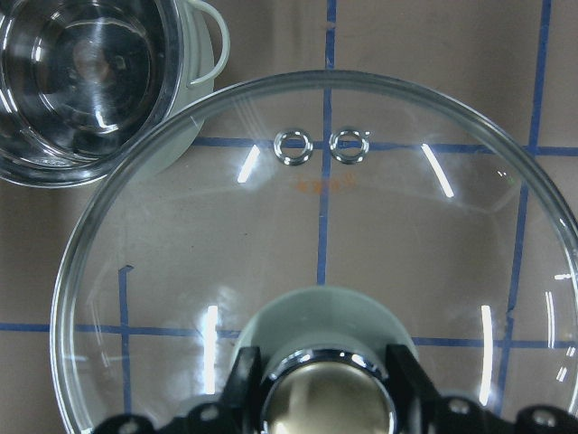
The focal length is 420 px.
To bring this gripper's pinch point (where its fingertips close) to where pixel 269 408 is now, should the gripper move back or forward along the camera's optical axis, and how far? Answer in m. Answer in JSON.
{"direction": "back", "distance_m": 0.033}

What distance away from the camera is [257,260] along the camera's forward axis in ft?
1.668

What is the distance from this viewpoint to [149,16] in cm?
42.0

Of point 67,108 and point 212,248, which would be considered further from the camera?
point 212,248

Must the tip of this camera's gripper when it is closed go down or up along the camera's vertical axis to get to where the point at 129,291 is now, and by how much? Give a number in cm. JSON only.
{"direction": "down", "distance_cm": 3.6}

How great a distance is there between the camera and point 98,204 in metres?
0.195

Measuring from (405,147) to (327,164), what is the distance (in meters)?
0.091

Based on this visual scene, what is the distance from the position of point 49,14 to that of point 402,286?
49.2 cm

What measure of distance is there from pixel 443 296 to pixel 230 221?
275mm

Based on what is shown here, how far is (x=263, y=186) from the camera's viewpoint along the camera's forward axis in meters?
0.496

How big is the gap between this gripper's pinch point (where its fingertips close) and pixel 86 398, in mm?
119

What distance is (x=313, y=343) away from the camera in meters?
0.138

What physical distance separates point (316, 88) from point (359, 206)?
0.303 m

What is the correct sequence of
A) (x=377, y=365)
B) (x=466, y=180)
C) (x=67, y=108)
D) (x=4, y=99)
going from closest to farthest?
1. (x=377, y=365)
2. (x=4, y=99)
3. (x=67, y=108)
4. (x=466, y=180)

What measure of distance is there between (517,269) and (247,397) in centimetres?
47.1

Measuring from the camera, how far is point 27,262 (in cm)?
51.6

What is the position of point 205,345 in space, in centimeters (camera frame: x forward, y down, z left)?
(52.3, 16.5, 11.2)

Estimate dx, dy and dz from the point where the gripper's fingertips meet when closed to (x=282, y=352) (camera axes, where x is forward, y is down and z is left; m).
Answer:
(-0.018, -0.013, 0.015)

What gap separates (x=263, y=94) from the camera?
0.666 feet

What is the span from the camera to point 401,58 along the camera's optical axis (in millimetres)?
470

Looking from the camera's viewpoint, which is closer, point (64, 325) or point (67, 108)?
point (64, 325)

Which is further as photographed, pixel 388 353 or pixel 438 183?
pixel 438 183

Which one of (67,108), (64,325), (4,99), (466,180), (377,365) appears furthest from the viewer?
(466,180)

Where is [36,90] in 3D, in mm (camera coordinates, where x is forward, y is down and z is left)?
(435, -129, 270)

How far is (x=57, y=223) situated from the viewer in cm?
50.8

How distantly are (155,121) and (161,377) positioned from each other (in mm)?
332

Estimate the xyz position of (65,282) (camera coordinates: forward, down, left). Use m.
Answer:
(0.192, 0.032, 0.106)
